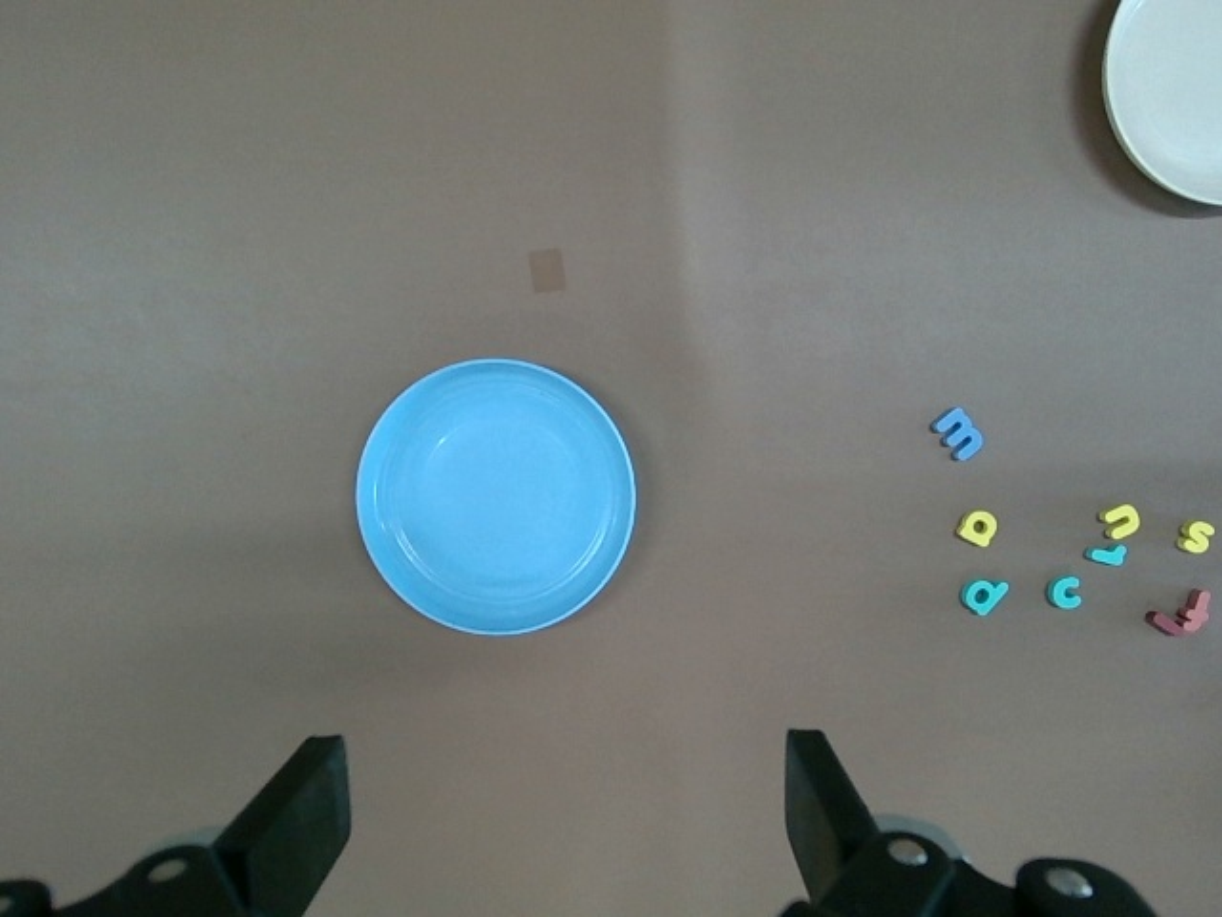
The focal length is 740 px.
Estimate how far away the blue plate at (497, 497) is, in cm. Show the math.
True span ≈ 19.9 cm
Opposite edges: (356, 497), (636, 497)
Span in pixels = 636 - 356 = 280 px
Distance = focal length × true span / span in pixels = 740 × 19.9 / 280 = 52.6 cm
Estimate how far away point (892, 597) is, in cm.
56.6
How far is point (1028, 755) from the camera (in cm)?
58.2
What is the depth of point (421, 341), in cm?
53.9
